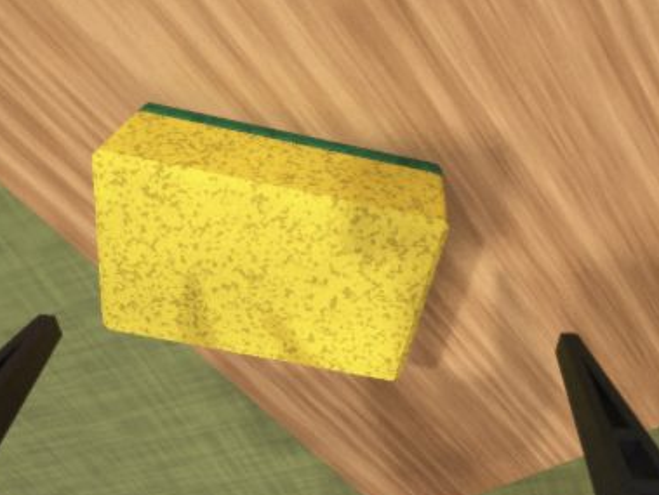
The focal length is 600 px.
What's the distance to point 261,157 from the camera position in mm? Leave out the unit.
160
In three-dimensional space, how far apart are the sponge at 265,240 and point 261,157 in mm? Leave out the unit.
23
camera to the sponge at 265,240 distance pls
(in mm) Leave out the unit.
154
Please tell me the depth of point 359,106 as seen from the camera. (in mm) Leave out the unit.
171
